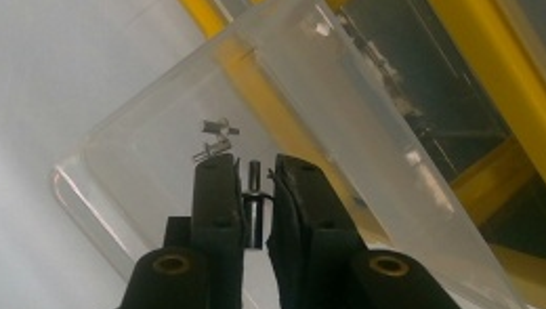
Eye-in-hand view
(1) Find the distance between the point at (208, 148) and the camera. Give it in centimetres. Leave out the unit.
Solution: 29.9
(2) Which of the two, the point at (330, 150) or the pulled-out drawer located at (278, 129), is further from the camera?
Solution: pulled-out drawer located at (278, 129)
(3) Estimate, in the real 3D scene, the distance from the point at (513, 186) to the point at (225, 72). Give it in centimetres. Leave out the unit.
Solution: 17.5
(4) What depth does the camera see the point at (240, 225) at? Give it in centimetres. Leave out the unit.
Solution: 8.2
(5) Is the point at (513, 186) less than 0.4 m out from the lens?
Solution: yes
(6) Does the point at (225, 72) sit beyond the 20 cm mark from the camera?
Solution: yes
